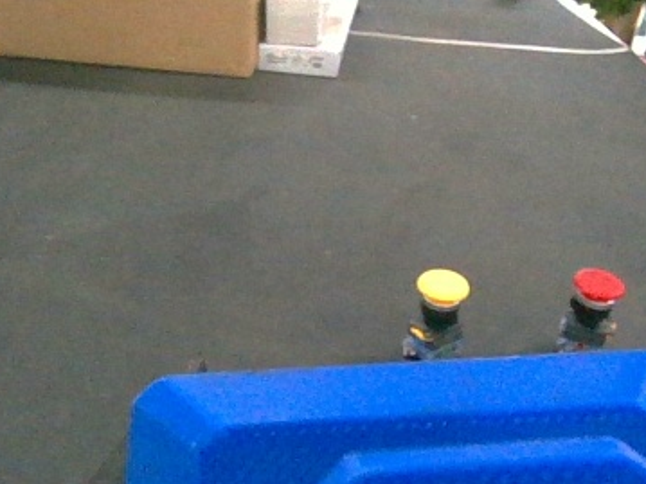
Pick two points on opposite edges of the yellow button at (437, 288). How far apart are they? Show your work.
Physical span: about 4.0 cm
Edge pixels: (418, 288), (468, 288)
Apparent span = 468 - 418 = 50 px
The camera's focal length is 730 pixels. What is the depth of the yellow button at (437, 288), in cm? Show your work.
Distance from the camera = focal length * physical span / apparent span = 730 * 4.0 / 50 = 58.4 cm
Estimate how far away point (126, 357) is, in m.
0.595
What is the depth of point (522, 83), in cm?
131.2
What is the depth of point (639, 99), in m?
1.275
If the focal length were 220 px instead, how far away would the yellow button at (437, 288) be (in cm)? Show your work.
Distance from the camera = focal length * physical span / apparent span = 220 * 4.0 / 50 = 17.6 cm
